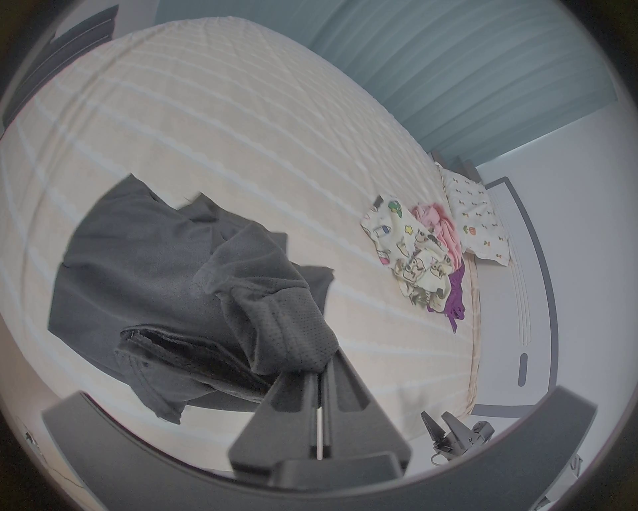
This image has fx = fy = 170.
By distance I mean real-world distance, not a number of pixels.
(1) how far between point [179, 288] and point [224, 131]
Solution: That's roughly 24.7 cm.
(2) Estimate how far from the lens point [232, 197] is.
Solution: Its depth is about 20.6 cm.
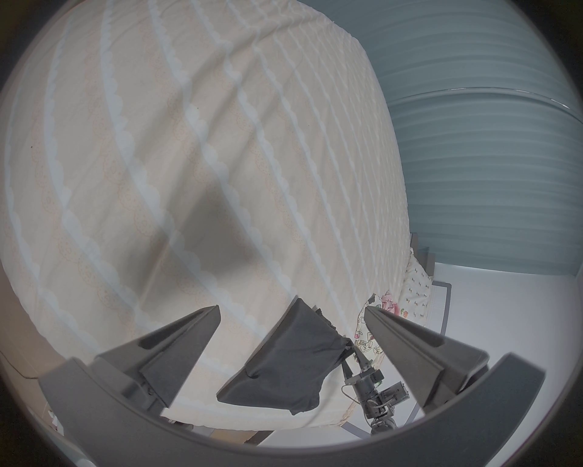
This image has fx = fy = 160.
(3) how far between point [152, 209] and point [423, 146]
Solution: That's roughly 157.8 cm.
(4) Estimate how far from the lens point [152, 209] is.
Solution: Its depth is about 11.5 cm.
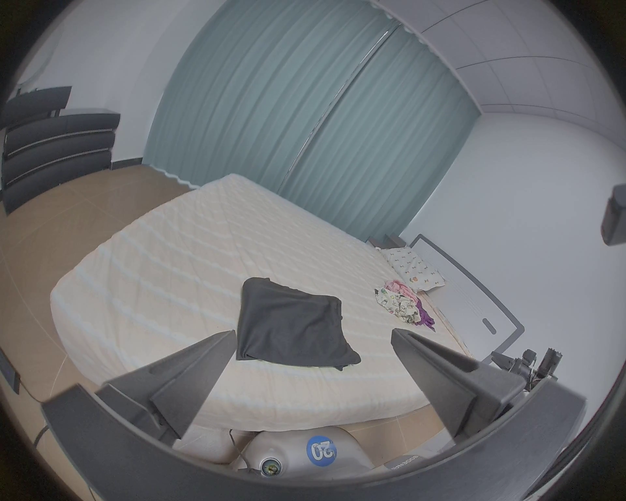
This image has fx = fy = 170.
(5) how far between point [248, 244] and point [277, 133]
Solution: That's roughly 139.8 cm.
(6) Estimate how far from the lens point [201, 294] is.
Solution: Its depth is about 34.1 cm.
